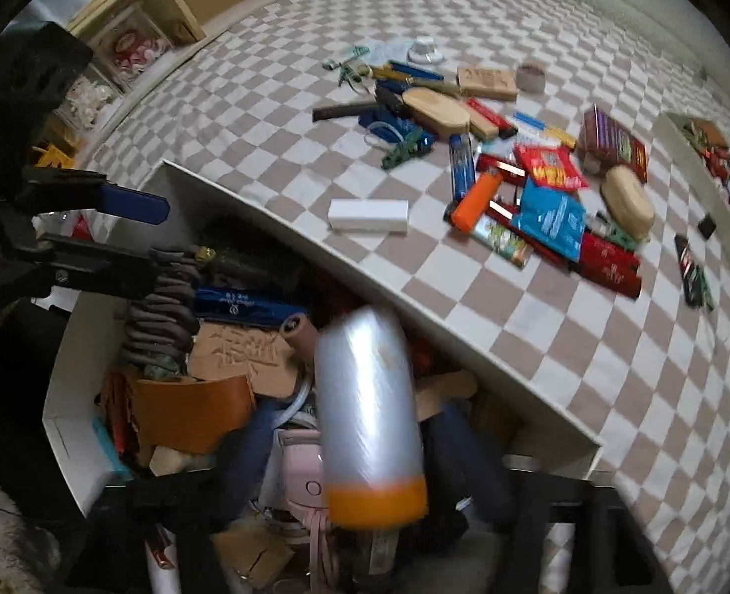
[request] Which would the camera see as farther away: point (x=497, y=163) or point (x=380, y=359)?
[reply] point (x=497, y=163)
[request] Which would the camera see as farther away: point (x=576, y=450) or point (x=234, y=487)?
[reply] point (x=576, y=450)
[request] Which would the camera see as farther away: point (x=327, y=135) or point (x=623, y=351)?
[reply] point (x=327, y=135)
